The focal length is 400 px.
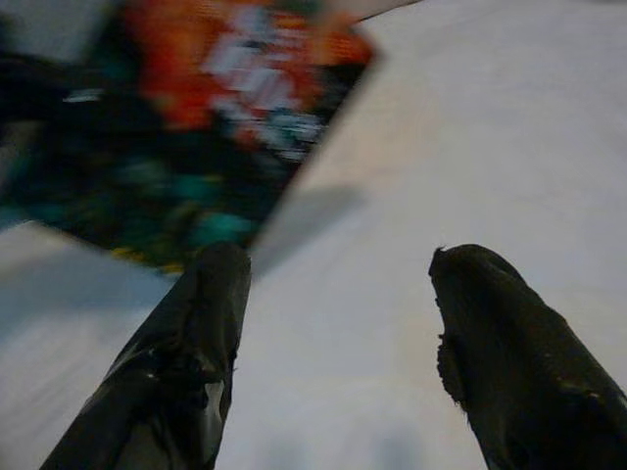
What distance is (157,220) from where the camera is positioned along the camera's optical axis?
240 millimetres

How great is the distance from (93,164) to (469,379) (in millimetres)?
208

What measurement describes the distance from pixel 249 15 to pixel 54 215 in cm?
15.3

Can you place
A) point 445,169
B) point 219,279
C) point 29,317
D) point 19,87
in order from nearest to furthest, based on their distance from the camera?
1. point 219,279
2. point 19,87
3. point 29,317
4. point 445,169

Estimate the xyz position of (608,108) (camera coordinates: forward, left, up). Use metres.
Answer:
(0.447, -0.337, 0.141)

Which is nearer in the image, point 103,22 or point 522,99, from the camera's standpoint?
point 103,22

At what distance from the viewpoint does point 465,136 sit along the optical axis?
1.358 ft

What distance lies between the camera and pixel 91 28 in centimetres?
19.0

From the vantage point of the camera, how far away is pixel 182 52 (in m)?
0.209

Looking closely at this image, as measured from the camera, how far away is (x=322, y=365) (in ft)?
0.819

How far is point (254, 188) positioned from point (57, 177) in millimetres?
107

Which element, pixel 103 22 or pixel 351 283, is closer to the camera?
pixel 103 22

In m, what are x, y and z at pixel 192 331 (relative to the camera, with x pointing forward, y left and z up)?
(0.067, 0.020, -0.017)

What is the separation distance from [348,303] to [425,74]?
357mm

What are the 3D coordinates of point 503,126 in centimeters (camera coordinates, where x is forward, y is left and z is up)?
(42.5, -20.6, 11.4)

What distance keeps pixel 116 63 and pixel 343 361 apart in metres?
0.211

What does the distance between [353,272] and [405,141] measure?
17.9 centimetres

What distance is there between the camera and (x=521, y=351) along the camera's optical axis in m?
0.065

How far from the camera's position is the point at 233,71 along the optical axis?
0.221m

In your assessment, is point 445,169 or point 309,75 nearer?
point 309,75

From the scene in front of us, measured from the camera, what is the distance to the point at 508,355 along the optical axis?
66 millimetres

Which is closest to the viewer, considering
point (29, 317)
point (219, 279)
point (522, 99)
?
point (219, 279)

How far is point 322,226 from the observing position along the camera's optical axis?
1.072 ft
